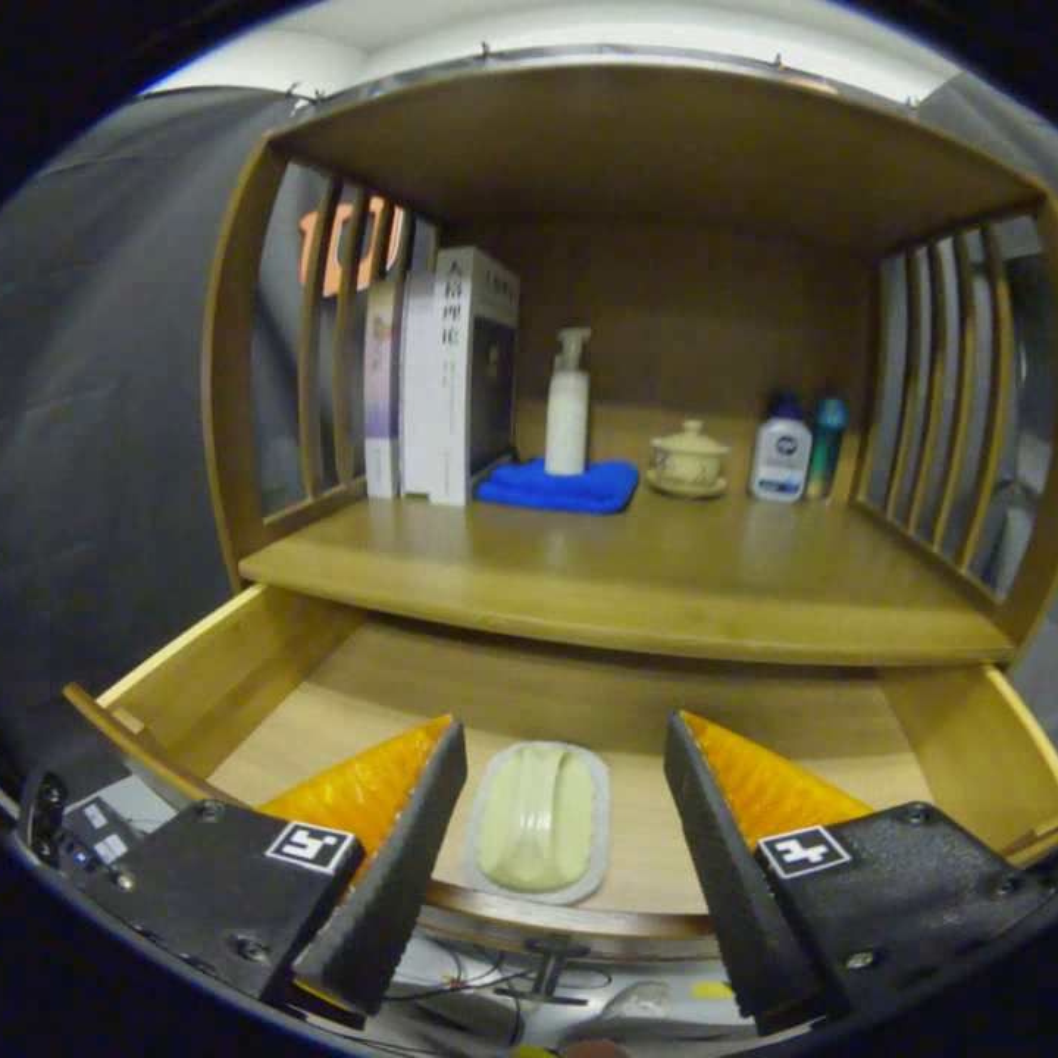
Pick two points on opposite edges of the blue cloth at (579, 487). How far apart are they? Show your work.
True size: about 14.3 cm
Endpoints: (478, 487), (635, 487)
Size in pixels = 635 - 478 = 157 px
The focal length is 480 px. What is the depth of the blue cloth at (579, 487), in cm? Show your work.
Depth = focal length * true size / size in pixels = 480 * 14.3 / 157 = 43.7 cm
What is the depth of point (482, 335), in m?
0.389
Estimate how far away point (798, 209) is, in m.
0.306
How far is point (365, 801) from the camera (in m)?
0.087
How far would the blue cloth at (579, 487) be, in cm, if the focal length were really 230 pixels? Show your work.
Depth = focal length * true size / size in pixels = 230 * 14.3 / 157 = 20.9 cm
